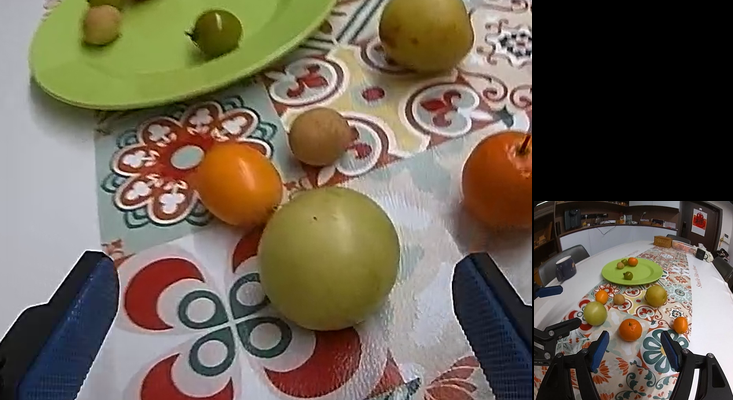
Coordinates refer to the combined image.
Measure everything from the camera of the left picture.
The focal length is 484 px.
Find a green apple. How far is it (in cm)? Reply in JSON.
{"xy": [328, 255], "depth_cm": 14.3}
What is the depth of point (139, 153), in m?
0.241
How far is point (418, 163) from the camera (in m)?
0.211
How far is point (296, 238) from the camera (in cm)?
14.6
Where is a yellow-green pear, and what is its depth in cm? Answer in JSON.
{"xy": [425, 27], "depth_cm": 22.2}
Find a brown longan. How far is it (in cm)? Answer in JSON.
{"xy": [319, 137], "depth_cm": 20.3}
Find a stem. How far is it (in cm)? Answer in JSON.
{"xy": [524, 145], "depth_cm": 16.5}
